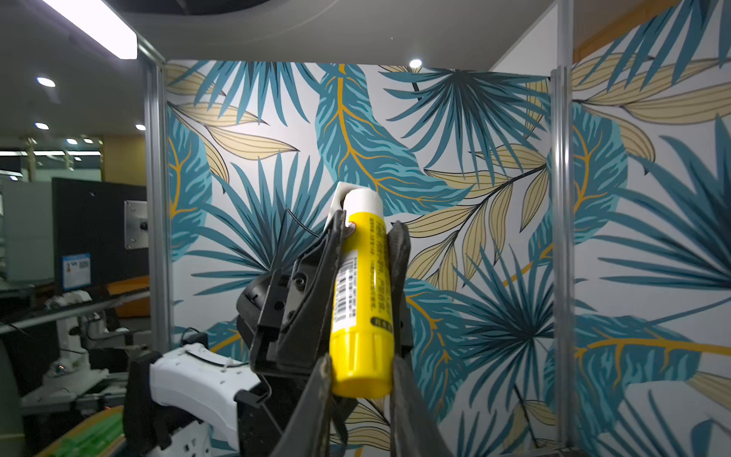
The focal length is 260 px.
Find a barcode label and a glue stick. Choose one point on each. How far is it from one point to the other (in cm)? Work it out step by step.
Barcode label: at (346, 280), depth ≈ 10.4 cm
Glue stick: at (361, 337), depth ≈ 8.8 cm
Difference across the image ≈ 1.6 cm
Depth difference = 10.4 - 8.8 = 1.6 cm
Distance = √(difference across the image² + depth difference²) = √(1.6² + 1.6²) = 2.3 cm
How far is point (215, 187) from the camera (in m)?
0.599
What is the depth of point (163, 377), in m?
0.312
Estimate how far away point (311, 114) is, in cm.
61.3
